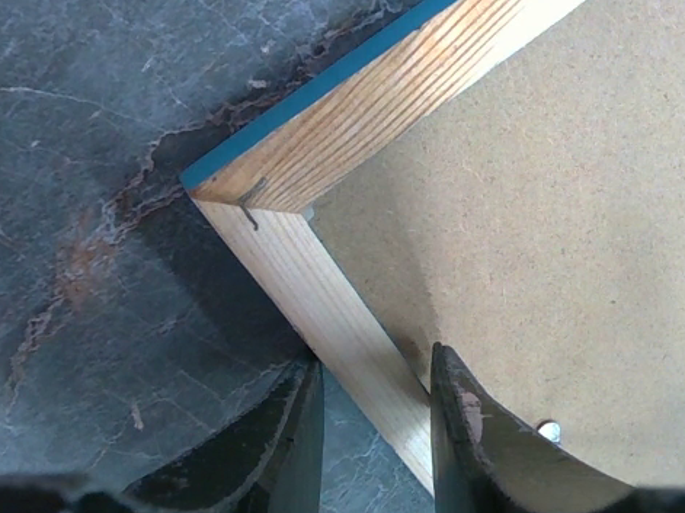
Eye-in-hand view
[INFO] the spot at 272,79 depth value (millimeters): 132
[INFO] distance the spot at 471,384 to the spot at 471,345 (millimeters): 44
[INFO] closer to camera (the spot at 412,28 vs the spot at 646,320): spot at 412,28
